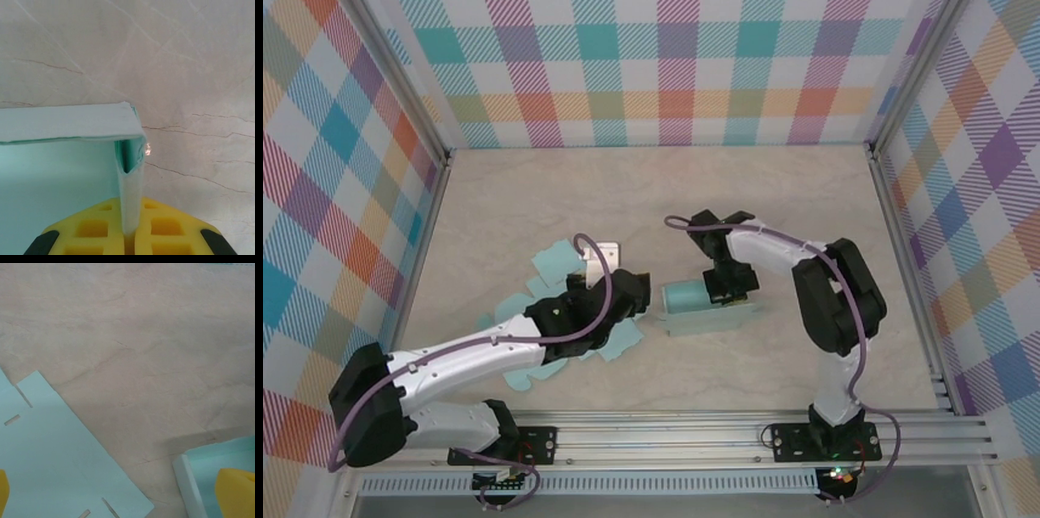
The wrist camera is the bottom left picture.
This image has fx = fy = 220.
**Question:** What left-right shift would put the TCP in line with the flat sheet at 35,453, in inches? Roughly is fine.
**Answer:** The arm's lateral step to align the jaws with the flat sheet at 35,453 is 4 inches left.

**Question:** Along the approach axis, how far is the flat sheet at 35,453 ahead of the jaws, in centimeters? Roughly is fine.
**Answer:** For the fingertips to be even with the flat sheet at 35,453, the arm must advance 14 centimeters.

